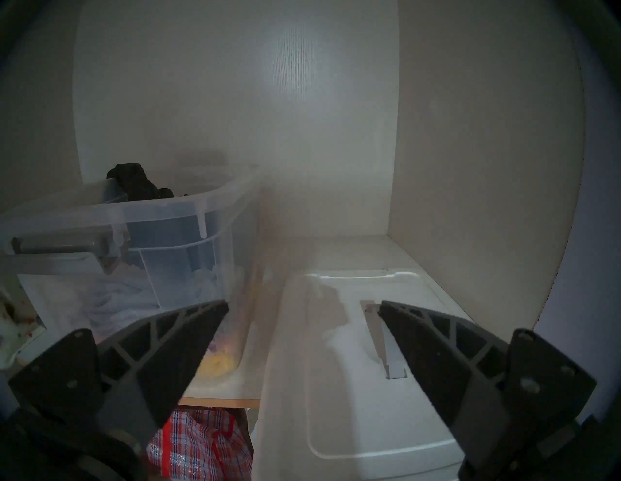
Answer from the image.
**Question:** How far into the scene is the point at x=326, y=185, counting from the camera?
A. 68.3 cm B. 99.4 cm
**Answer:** A

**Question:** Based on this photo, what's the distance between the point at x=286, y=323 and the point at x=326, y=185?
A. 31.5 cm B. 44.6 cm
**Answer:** B

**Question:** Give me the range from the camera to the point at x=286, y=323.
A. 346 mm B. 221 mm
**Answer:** A

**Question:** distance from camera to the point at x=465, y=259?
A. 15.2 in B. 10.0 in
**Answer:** A

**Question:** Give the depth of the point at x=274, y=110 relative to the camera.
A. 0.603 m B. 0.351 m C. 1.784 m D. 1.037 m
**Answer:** A

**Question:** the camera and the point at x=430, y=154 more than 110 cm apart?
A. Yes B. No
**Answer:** B

